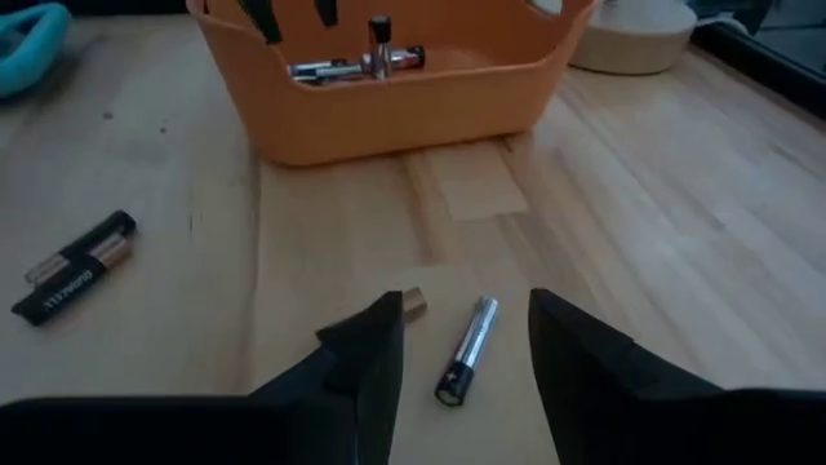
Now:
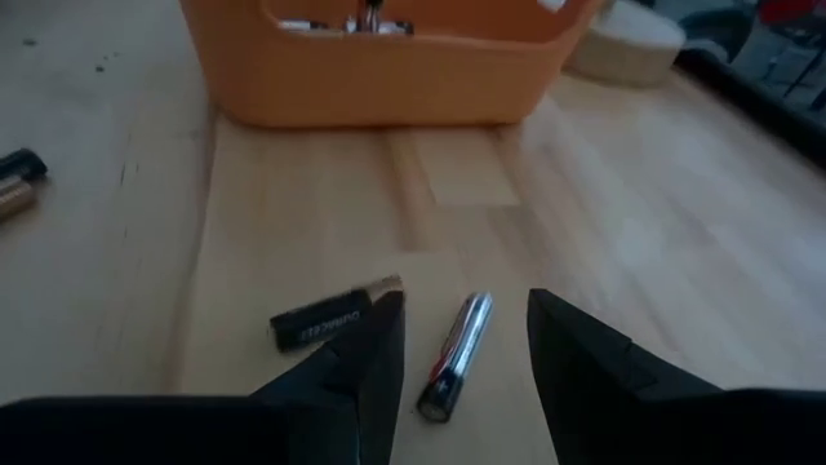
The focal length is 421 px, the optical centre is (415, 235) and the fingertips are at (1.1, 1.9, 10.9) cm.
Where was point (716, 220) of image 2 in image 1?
[731, 207]
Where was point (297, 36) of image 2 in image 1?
[314, 91]
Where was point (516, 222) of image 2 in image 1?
[525, 228]
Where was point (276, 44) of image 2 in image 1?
[298, 99]
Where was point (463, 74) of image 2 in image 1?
[465, 98]
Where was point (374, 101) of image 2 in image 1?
[388, 132]
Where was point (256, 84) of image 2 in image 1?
[286, 134]
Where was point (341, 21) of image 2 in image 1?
[357, 55]
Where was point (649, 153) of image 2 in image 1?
[660, 142]
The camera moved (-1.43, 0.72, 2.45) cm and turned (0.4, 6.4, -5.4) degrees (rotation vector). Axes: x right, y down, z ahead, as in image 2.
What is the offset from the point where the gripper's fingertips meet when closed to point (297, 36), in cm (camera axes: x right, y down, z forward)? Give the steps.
Same point in image 1: (314, 91)
Lens distortion: small
Without the rotation = (314, 91) rotated by (-0.4, -6.4, 5.4) degrees = (278, 78)
Shift in y = 78 − 36 = 42 px
Pixels from centre = 78 − 235 = -157 px
Depth = (focal length × move down − pixels from centre × move ahead) ÷ shift = (421 × 0.72 − (-157) × 2.45) ÷ 42 = (303.12 − (-384.65)) ÷ 42 = 687.77 ÷ 42 = 16.4 cm
Right of the camera = (x − centre x) × depth ÷ focal length = (297 − 415) × 16.4 ÷ 421 = -4.6 cm
Down from the camera = (y − centre y) × depth ÷ focal length = (36 − 235) × 16.4 ÷ 421 = -7.8 cm
From the fingertips = (right, down, depth) − fingertips = (-4.6, -7.8, 16.4) − (1.1, 1.9, 10.9) = (-5.7, -9.7, 5.5) cm
Is that point where the fingertips would close? no
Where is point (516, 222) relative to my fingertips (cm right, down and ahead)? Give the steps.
Same point in image 1: (525, 228)
Lens distortion: small
Without the rotation = (525, 228) rotated by (-0.4, -6.4, 5.4) degrees = (476, 239)
Shift in x = 476 − 516 = -40 px
Pixels from centre = 476 − 415 = 61 px
Depth = (focal length × move right − pixels from centre × move ahead) ÷ shift = (421 × (-1.43) − 61 × 2.45) ÷ (-40) = (-602.03 − 149.45) ÷ (-40) = -751.48 ÷ (-40) = 18.8 cm
Right of the camera = (x − centre x) × depth ÷ focal length = (516 − 415) × 18.8 ÷ 421 = 4.5 cm
Down from the camera = (y − centre y) × depth ÷ focal length = (222 − 235) × 18.8 ÷ 421 = -0.6 cm
From the fingertips = (right, down, depth) − fingertips = (4.5, -0.6, 18.8) − (1.1, 1.9, 10.9) = (3.4, -2.5, 7.9) cm
Is that point where the fingertips would close? no
